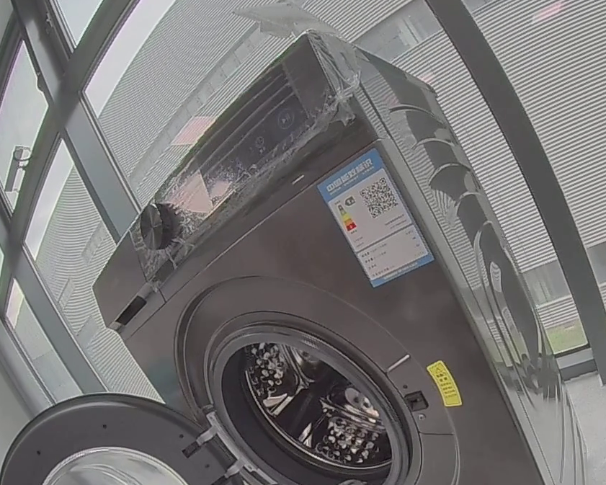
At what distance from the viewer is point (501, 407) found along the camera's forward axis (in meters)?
0.303

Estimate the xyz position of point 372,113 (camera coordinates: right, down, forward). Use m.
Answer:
(0.057, -0.115, 0.329)

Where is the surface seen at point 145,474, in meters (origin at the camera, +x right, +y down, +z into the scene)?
(-0.267, 0.345, 0.506)

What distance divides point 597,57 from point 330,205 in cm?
93.1

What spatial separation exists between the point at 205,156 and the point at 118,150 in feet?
5.210

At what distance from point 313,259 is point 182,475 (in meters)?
0.448

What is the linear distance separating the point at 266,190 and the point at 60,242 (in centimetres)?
243.1

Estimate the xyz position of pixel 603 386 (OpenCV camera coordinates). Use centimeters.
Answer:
(79.9, 34.5, 74.1)

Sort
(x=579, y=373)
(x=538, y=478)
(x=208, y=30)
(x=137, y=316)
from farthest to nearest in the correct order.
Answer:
(x=208, y=30), (x=579, y=373), (x=137, y=316), (x=538, y=478)

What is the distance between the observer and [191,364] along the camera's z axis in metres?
0.572

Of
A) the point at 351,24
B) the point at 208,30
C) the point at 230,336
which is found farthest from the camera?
the point at 208,30

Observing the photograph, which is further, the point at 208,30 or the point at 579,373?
the point at 208,30

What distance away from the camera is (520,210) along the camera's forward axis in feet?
3.028

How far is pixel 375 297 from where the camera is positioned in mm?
353

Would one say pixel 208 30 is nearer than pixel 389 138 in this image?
No

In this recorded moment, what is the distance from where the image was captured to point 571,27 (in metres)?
0.782

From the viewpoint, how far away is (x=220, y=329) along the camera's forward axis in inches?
20.04

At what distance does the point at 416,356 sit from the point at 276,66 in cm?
30.9

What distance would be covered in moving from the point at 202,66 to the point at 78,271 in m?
1.521

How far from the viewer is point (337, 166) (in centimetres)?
34.4

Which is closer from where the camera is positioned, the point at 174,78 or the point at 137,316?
the point at 137,316

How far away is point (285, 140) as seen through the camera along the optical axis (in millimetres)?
355

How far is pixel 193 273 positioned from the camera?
1.591ft
